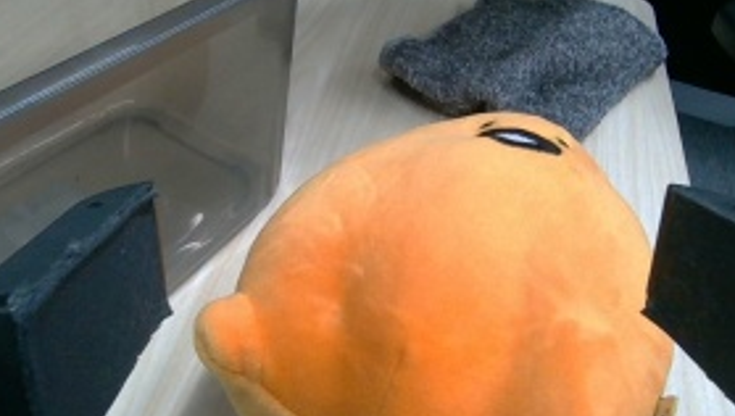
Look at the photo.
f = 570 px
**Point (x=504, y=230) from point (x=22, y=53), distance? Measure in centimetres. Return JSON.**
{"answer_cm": 26.2}

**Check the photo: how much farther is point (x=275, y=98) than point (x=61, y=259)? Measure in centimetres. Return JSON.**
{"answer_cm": 17.4}

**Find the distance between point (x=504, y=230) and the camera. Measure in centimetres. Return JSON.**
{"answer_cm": 14.6}

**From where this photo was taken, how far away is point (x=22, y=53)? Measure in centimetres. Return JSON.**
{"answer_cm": 27.9}

